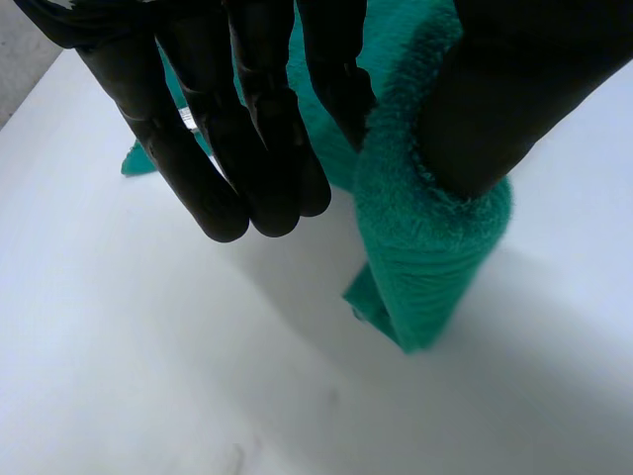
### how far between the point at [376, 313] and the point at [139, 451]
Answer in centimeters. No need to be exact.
14 cm.

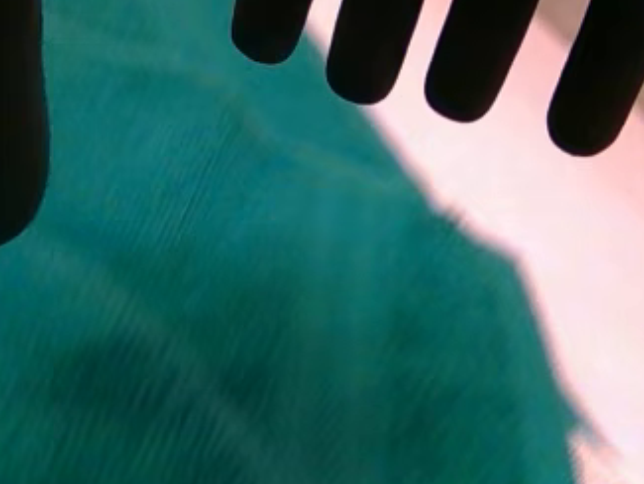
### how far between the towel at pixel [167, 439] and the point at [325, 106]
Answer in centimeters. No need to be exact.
21 cm.

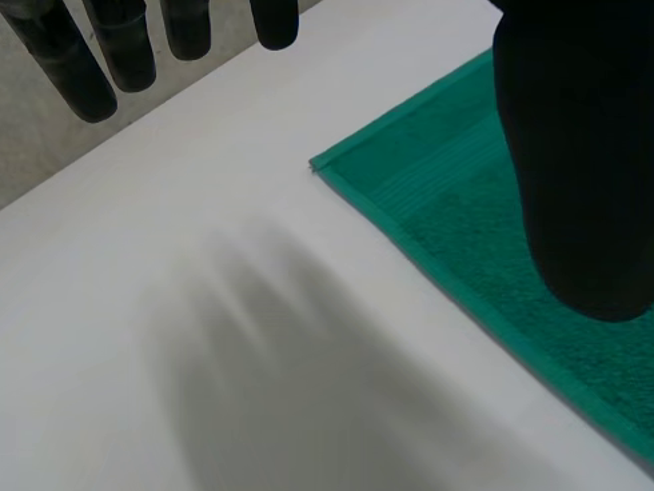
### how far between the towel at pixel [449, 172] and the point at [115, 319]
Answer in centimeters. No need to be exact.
21 cm.

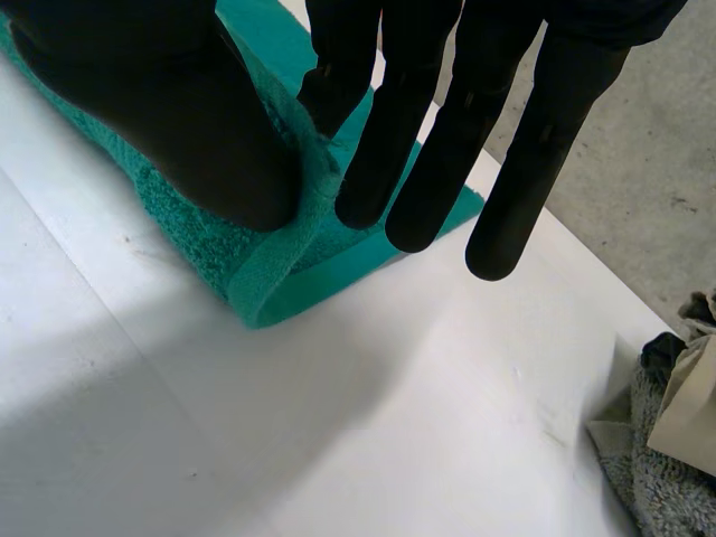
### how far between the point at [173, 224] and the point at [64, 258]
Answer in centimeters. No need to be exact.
4 cm.

